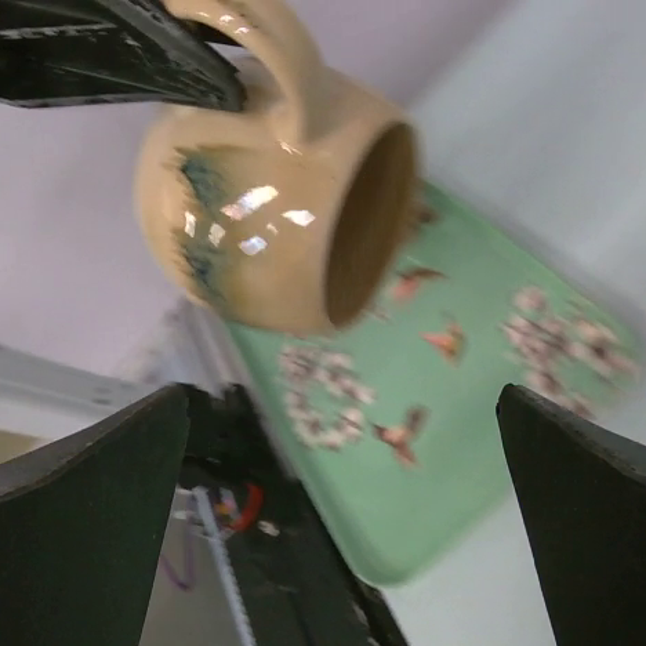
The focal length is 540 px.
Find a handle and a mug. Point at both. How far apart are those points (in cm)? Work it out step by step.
Handle: at (262, 26), depth ≈ 13.7 cm
Mug: at (278, 203), depth ≈ 16.2 cm
Gap in the image plane ≈ 3.9 cm
Depth gap = 16.2 - 13.7 = 2.5 cm
Distance = √(gap in the image plane² + depth gap²) = √(3.9² + 2.5²) = 4.6 cm
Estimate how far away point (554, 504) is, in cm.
11.4
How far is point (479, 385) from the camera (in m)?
0.49
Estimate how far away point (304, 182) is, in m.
0.16
